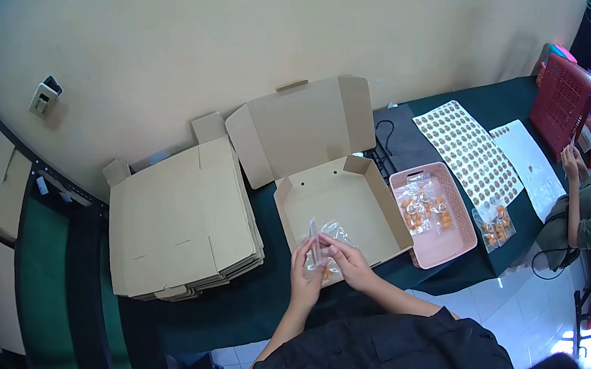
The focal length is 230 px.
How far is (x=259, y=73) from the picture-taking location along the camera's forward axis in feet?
2.19

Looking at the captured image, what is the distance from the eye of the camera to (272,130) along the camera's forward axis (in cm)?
74.2

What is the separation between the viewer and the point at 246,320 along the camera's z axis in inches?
25.46

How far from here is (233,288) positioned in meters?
0.65

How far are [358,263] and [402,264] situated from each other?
340 mm

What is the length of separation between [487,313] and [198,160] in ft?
6.19

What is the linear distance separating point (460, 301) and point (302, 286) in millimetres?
1379

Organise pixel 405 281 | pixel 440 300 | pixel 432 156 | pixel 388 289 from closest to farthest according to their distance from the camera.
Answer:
pixel 388 289 → pixel 405 281 → pixel 432 156 → pixel 440 300

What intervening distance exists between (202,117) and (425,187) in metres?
0.77

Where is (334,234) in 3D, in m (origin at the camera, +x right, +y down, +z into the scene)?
(0.119, 0.155, 0.697)

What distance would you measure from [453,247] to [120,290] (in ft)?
3.39

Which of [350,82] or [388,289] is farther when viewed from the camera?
[350,82]

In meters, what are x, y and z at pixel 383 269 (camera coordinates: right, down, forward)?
(0.266, 0.260, 0.642)

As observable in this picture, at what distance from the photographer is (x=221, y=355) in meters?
1.18

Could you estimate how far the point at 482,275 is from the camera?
57.4 centimetres

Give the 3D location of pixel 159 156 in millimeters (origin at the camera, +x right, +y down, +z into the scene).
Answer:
(-473, -92, 707)

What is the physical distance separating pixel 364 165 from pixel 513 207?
64.9cm

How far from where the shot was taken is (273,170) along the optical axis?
808 mm

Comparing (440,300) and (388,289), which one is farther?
(440,300)

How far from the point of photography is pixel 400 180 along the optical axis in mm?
720

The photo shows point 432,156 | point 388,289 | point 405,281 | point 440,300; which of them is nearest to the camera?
point 388,289

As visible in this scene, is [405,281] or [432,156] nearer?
[405,281]

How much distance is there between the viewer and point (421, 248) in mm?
648
